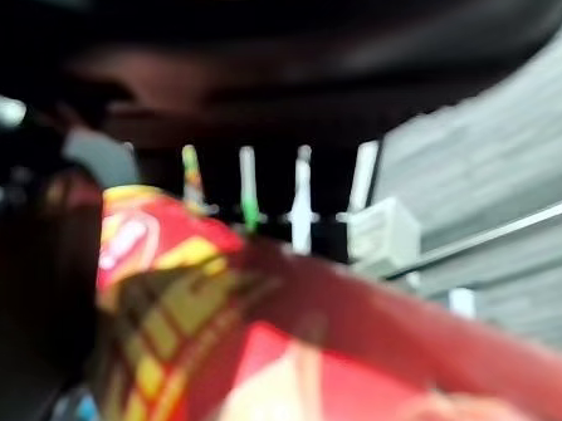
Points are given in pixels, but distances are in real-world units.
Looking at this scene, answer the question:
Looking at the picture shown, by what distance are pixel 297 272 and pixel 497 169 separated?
1291 mm

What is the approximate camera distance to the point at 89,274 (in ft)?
0.239

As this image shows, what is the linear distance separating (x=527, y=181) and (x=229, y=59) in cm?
119.0

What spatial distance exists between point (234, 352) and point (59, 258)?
35 mm

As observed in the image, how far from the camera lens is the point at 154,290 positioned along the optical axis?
0.076m

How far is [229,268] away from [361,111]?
0.038 m

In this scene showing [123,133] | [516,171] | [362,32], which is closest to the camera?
[362,32]

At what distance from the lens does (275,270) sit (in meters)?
0.073

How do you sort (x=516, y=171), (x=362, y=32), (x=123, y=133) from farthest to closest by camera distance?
(x=516, y=171), (x=123, y=133), (x=362, y=32)

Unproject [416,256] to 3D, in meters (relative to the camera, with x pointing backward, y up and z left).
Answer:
(-1.093, -0.134, -0.390)

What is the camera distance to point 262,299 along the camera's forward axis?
0.068 meters

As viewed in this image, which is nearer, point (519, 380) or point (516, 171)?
point (519, 380)

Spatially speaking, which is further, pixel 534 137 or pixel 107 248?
pixel 534 137

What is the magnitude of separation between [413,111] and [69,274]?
68mm

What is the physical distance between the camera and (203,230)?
0.285 feet

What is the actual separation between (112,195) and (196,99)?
0.199 feet

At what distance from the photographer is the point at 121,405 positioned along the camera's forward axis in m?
0.069

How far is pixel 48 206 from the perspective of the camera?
0.198 ft

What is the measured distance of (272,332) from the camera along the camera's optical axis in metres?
0.062

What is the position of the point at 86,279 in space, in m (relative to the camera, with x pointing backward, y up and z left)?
(-0.073, -0.013, 0.038)

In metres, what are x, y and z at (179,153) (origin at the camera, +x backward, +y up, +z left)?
(-0.111, 0.016, 0.030)

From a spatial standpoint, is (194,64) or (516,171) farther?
(516,171)

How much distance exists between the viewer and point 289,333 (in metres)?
0.061
